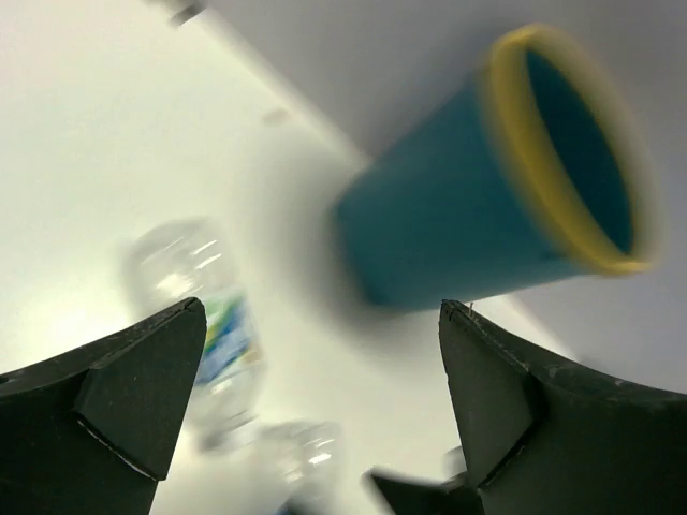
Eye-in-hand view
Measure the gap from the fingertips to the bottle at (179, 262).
303mm away.
